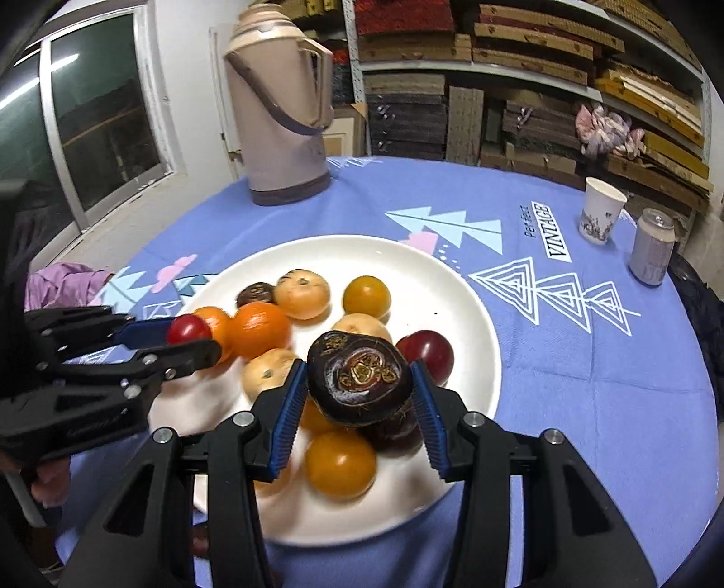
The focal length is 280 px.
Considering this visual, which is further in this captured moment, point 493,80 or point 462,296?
point 493,80

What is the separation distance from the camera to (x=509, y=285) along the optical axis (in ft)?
0.823

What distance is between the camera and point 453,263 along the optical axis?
28.5 centimetres

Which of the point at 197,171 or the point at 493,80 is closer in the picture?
the point at 493,80

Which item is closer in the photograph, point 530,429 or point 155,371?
point 155,371

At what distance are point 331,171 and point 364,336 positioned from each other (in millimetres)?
506

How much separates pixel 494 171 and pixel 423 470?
57.8cm

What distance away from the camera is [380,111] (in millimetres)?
1149

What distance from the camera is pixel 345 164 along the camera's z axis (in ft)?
1.836

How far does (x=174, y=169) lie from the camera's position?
3.660 feet

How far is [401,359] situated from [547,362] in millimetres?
154

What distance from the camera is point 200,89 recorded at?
96.1 cm

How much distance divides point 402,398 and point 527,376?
5.34 inches

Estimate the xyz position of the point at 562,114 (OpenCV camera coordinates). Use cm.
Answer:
(89.3, -79.8, 75.6)

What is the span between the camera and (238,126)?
0.386m

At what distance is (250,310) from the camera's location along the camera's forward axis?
7.32 inches

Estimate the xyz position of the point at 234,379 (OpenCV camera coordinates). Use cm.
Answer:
(-9.6, 6.3, 19.6)
